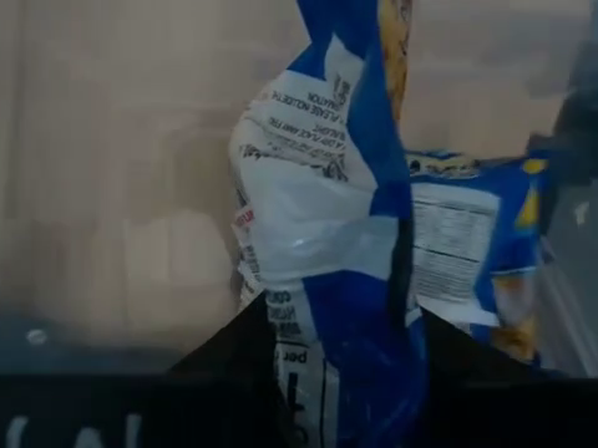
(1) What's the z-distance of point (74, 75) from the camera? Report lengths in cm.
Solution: The depth is 20.3cm.
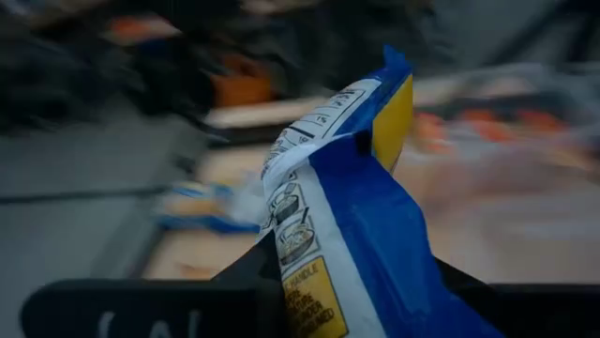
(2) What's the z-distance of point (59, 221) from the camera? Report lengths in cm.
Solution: The depth is 208.1cm.
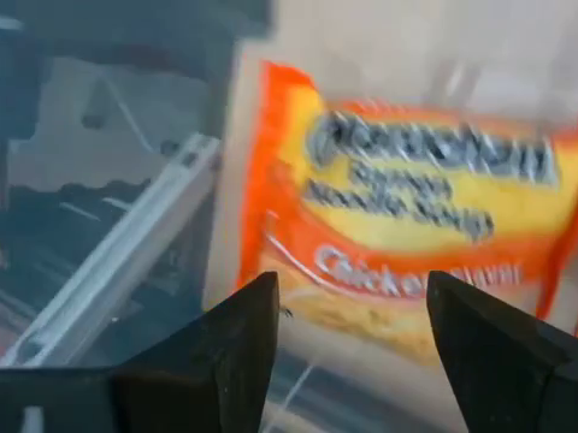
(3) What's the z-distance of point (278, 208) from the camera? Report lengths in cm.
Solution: The depth is 19.3cm.
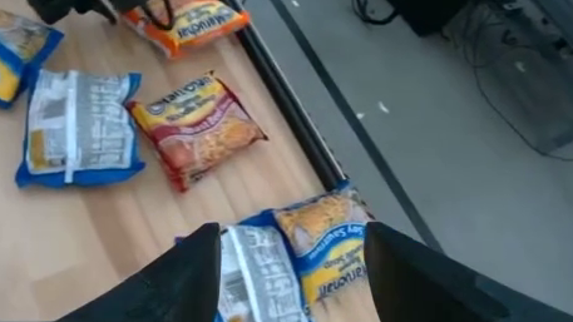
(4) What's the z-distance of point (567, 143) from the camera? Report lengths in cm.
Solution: The depth is 264.9cm.
